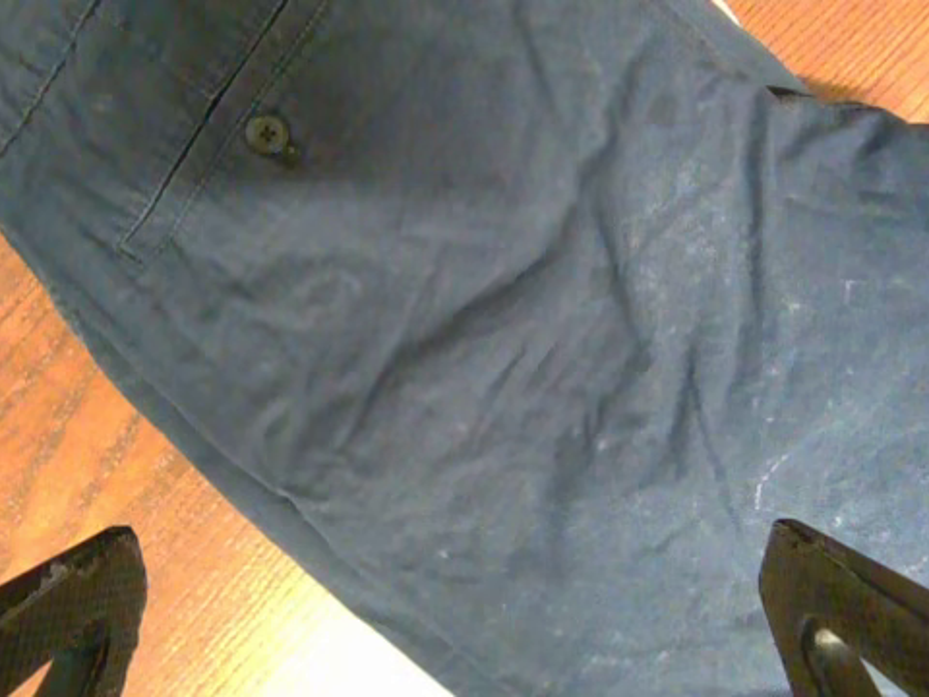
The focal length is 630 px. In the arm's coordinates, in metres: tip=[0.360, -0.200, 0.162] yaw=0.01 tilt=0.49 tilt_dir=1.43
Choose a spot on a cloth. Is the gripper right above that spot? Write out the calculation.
Cloth: pixel (550, 303)
Where the gripper would land: (417, 456)
Error right in the picture ≈ 0.052 m
Error up in the picture ≈ 0.060 m
Picture right, in the arm's axes = (cos(yaw), sin(yaw)) = (cos(0.01), sin(0.01)) = (1.000, 0.010)
Picture up, in the arm's axes = (-sin(yaw), cos(yaw)) = (-0.010, 1.000)
Move = error right × picture right + error up × picture up = 0.052 × (1.000, 0.010) + 0.060 × (-0.010, 1.000) = (0.051, 0.061) m
Goal = tip + move = (0.360, -0.200) + (0.051, 0.061) = (0.411, -0.139) m
Distance to move = √(0.051² + 0.061²) = 0.080 m
Lined up (within 0.02 m)? 0.080 ≥ 0.02, so no
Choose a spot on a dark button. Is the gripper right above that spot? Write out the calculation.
Dark button: pixel (266, 126)
Where the gripper would land: (417, 456)
Error right in the picture ≈ -0.059 m
Error up in the picture ≈ 0.125 m
Picture right, in the arm's axes = (cos(yaw), sin(yaw)) = (cos(0.01), sin(0.01)) = (1.000, 0.010)
Picture up, in the arm's axes = (-sin(yaw), cos(yaw)) = (-0.010, 1.000)
Move = error right × picture right + error up × picture up = -0.059 × (1.000, 0.010) + 0.125 × (-0.010, 1.000) = (-0.060, 0.124) m
Goal = tip + move = (0.360, -0.200) + (-0.060, 0.124) = (0.300, -0.076) m
Distance to move = √((-0.060)² + 0.124²) = 0.138 m
Lined up (within 0.02 m)? 0.138 ≥ 0.02, so no
